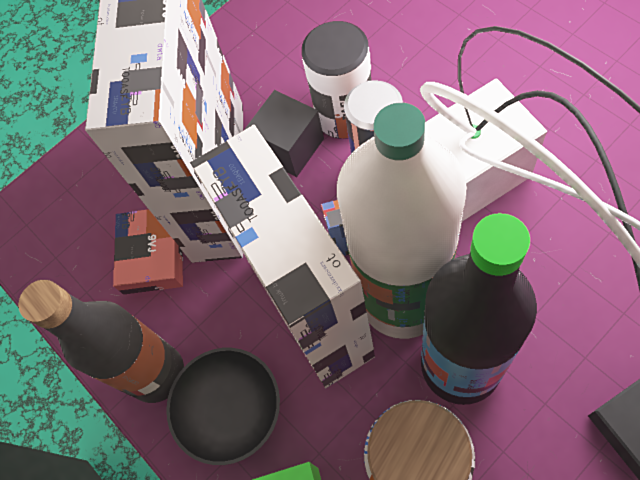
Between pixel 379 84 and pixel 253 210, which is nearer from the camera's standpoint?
pixel 253 210

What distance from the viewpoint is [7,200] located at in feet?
2.539

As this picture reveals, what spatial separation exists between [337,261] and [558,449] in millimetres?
298

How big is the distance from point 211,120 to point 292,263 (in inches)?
8.68

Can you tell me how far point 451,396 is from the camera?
599mm

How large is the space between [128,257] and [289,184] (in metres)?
0.277

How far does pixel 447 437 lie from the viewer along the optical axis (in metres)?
0.504

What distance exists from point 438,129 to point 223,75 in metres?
0.228

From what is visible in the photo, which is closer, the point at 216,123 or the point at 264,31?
the point at 216,123

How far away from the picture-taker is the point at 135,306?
703 millimetres

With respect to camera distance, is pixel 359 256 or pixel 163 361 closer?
pixel 359 256

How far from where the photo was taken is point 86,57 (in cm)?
192.6

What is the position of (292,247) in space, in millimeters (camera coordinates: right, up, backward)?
(-19, -5, -468)

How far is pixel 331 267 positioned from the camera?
459mm

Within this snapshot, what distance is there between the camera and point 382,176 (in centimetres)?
41.4

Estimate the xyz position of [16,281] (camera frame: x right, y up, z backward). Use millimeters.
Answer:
(-329, -45, -731)

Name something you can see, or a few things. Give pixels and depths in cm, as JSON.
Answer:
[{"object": "bowl", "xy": [223, 406], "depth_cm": 64.6}, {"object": "box", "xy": [289, 253], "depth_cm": 46.7}]

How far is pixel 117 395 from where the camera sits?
667mm
